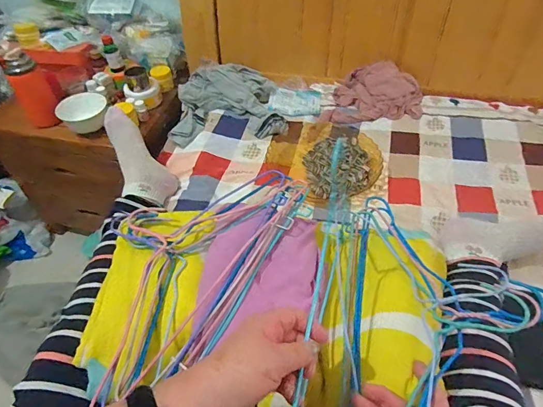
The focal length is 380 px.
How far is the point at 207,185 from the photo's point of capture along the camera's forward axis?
2.888 feet

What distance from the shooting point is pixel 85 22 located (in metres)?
1.145

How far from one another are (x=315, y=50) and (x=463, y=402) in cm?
90.1

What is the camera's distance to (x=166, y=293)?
51.6 centimetres

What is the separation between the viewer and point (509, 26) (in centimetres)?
95.0

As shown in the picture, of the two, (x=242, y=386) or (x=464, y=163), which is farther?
(x=464, y=163)

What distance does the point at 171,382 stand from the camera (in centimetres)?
31.7

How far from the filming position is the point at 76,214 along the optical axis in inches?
54.47

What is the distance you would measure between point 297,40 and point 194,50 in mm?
303

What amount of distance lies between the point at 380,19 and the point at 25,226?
1.314 m

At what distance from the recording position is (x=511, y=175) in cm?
87.8

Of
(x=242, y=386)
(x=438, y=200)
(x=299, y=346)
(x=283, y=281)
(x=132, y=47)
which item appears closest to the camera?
(x=242, y=386)

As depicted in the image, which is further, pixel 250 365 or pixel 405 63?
pixel 405 63

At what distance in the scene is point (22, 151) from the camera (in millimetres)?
1187

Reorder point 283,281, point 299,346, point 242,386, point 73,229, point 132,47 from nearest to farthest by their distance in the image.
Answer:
point 242,386 < point 299,346 < point 283,281 < point 132,47 < point 73,229

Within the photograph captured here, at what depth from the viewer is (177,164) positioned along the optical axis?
90.7cm

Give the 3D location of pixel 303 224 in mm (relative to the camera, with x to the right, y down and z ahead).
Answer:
(51, 33, 608)

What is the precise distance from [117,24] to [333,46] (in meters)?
0.629

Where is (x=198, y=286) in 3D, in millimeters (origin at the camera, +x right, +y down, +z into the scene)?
(-101, 114, 527)

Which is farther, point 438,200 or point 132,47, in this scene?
point 132,47

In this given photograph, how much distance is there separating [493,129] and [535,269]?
401mm

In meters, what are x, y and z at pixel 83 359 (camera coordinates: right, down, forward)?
(-0.232, 0.193, 0.468)

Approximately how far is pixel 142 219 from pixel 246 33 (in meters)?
0.699
